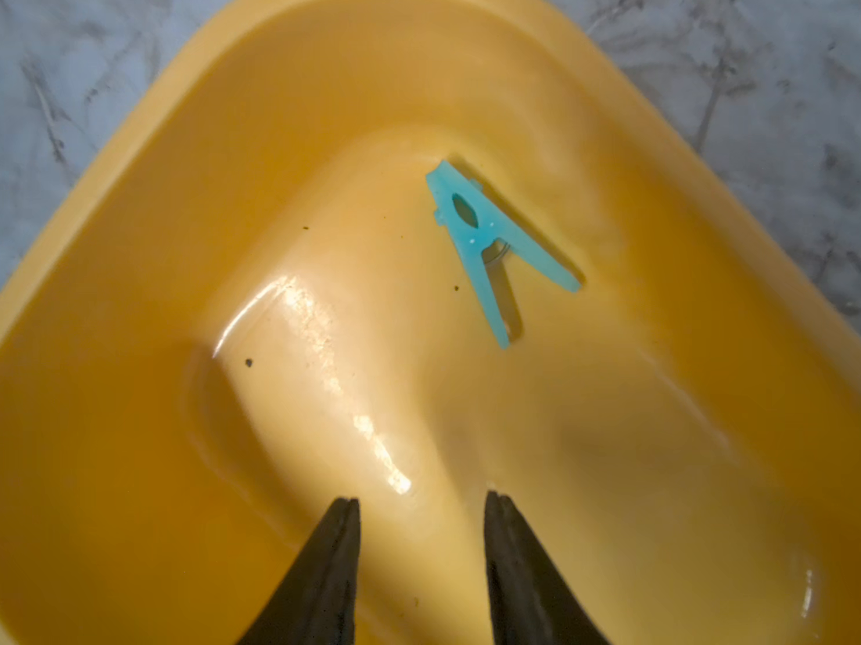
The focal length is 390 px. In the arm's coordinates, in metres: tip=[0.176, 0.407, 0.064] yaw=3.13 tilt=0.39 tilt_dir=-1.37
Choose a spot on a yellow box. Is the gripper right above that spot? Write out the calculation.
Yellow box: pixel (115, 238)
Where the gripper would land: (437, 437)
Gap right in the image: about -0.063 m
Gap up in the image: about 0.061 m
Image right, in the arm's axes = (cos(yaw), sin(yaw)) = (cos(3.13), sin(3.13)) = (-1.000, 0.012)
Image up, in the arm's axes = (-sin(yaw), cos(yaw)) = (-0.012, -1.000)
Move = gap right * image right + gap up * image up = -0.063 * (-1.000, 0.012) + 0.061 * (-0.012, -1.000) = (0.062, -0.062) m
New position = tip + move = (0.176, 0.407) + (0.062, -0.062) = (0.238, 0.345) m
Length of the move = sqrt(0.062^2 + (-0.062)^2) = 0.088 m
Lined up (within 0.02 m)? 0.088 >= 0.02, so no
